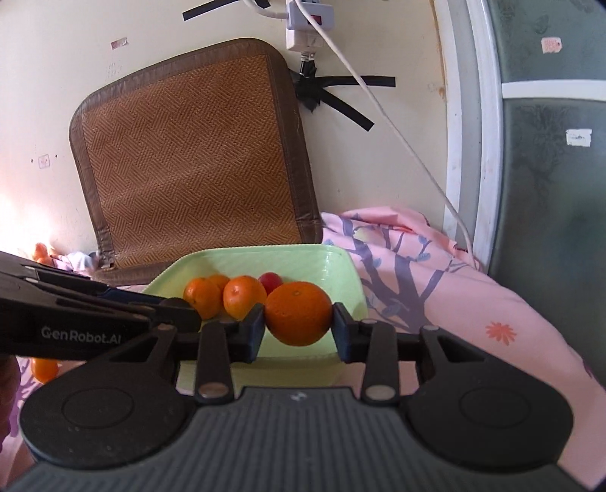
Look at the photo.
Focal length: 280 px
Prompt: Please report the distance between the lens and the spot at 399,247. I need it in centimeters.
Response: About 39.4 centimeters

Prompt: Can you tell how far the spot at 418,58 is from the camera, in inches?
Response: About 14.5 inches

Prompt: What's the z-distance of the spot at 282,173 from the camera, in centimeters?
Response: About 39.2 centimeters

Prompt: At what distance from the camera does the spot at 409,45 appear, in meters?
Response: About 0.361 meters

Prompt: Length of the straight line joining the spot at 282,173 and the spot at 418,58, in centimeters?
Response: About 31.1 centimeters

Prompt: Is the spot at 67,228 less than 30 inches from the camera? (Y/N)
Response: Y

